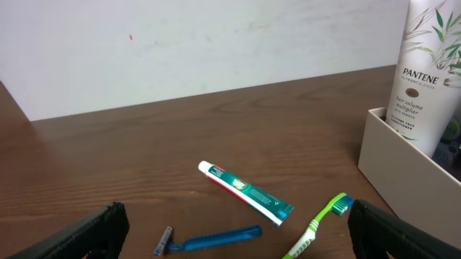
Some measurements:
Prompt: Starting from the white Pantene tube seen at (x=426, y=89), which way in the image do you go to reach the toothpaste tube seen at (x=274, y=208): up or down?
Response: Down

Prompt: So in this shot, is the white Pantene tube seen at (x=426, y=89) right or left of the toothpaste tube seen at (x=274, y=208)?
Response: Right

